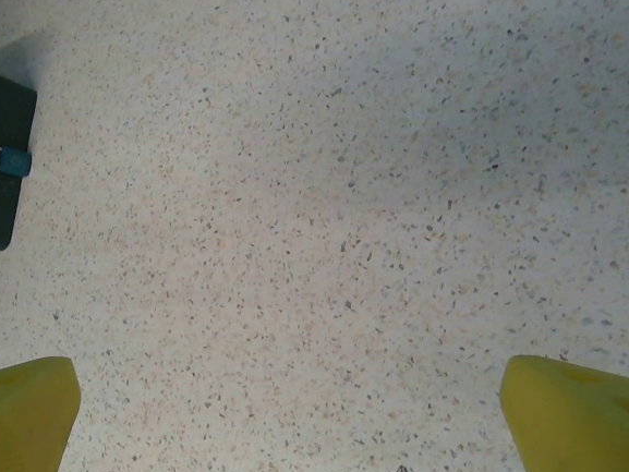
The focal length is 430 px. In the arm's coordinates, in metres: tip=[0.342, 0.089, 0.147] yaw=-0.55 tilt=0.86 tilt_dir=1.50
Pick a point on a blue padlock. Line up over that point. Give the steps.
Blue padlock: pixel (10, 160)
Where the gripper would land: (420, 355)
Gap right in the image ≈ -0.355 m
Gap up in the image ≈ 0.172 m
Image right, in the arm's axes = (cos(yaw), sin(yaw)) = (cos(-0.55), sin(-0.55)) = (0.853, -0.523)
Image up, in the arm's axes = (-sin(yaw), cos(yaw)) = (0.523, 0.853)
Move = gap right × image right + gap up × image up = -0.355 × (0.853, -0.523) + 0.172 × (0.523, 0.853) = (-0.213, 0.332) m
Goal = tip + move = (0.342, 0.089) + (-0.213, 0.332) = (0.129, 0.421) m
Distance to move = √((-0.213)² + 0.332²) = 0.394 m
Lined up before the move (within 0.02 m)? 0.394 ≥ 0.02, so no
